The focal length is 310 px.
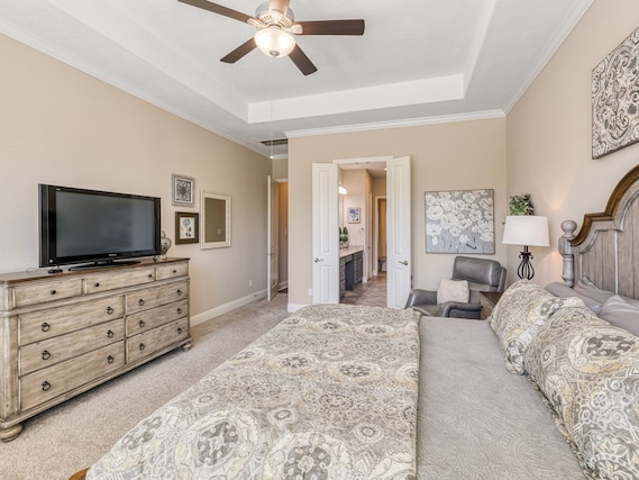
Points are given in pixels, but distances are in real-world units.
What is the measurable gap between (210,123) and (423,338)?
3915 millimetres

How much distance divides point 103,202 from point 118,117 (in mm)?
1055

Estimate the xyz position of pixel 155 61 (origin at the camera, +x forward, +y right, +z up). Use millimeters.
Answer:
(2843, -1509, 1643)

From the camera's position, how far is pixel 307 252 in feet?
15.8

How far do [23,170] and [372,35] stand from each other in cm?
311

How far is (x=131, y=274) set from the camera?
273 centimetres

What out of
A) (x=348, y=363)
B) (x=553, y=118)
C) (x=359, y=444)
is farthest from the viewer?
(x=553, y=118)

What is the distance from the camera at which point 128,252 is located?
290 cm

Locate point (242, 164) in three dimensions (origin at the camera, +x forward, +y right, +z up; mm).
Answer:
(5165, -1299, 1260)

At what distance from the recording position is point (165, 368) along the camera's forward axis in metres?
2.93

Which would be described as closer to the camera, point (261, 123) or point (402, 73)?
point (402, 73)

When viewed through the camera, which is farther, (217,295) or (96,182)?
(217,295)

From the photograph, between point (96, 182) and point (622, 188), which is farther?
point (96, 182)

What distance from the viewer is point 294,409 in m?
1.04

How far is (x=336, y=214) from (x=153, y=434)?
3.69 meters

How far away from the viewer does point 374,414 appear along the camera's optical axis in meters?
1.01

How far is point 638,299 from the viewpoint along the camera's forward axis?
4.84 feet

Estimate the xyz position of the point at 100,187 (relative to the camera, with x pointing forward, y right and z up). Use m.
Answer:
(2.98, -2.11, 0.51)

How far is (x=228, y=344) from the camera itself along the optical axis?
11.5 feet

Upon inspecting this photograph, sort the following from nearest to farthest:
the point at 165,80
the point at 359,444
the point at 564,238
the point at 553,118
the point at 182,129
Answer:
the point at 359,444 → the point at 564,238 → the point at 553,118 → the point at 165,80 → the point at 182,129

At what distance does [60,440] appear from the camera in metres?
1.95

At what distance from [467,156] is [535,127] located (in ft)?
3.70

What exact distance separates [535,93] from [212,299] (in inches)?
179
